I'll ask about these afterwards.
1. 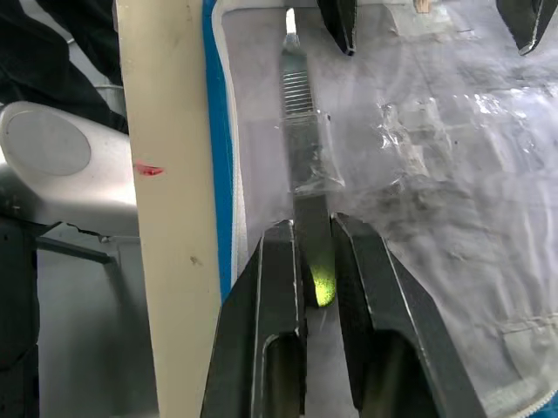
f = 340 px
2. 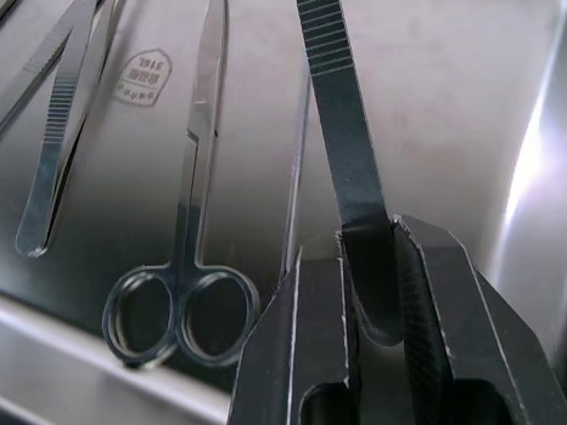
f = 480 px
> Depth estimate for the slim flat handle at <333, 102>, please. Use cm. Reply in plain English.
Somewhere near 10.3 centimetres.
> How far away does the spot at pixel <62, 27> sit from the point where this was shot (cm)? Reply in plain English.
About 20.5 centimetres from the camera.
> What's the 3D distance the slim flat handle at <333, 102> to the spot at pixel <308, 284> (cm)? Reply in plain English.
Approximately 4.6 centimetres.
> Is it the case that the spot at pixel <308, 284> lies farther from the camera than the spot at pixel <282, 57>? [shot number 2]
no
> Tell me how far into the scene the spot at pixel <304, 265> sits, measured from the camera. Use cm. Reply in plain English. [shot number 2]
8.0 centimetres, roughly.
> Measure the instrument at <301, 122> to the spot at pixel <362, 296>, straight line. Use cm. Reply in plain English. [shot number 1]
Looks like 6.2 centimetres.
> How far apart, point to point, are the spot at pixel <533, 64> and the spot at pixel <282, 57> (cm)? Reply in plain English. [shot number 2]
Just about 8.5 centimetres.
